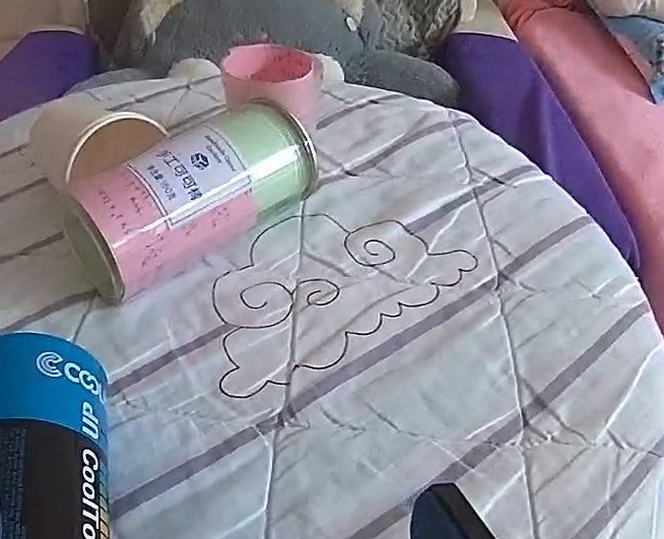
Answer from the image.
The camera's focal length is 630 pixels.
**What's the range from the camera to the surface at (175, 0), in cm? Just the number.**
93.9

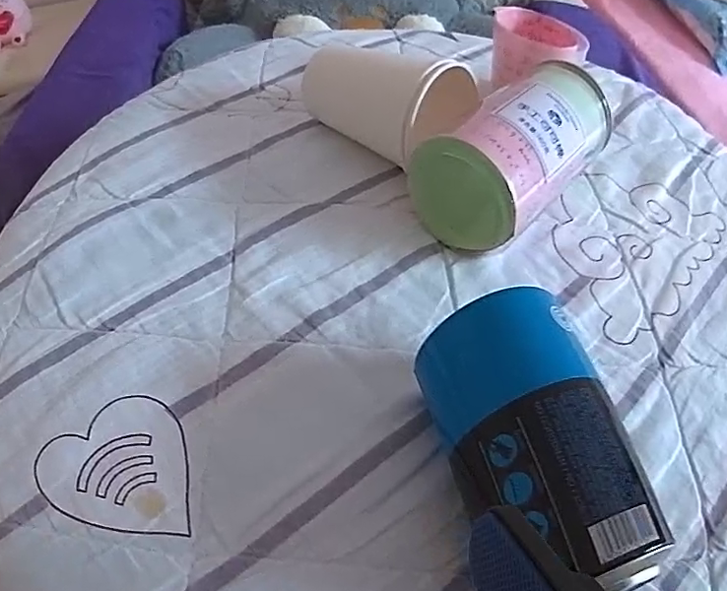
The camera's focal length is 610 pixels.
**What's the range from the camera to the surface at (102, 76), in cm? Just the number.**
71.9

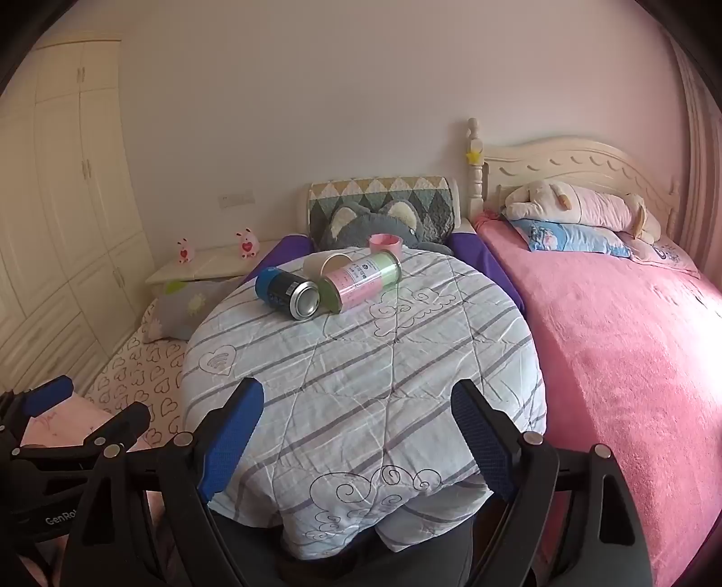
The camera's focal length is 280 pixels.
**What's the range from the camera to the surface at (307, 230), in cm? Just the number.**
126.7

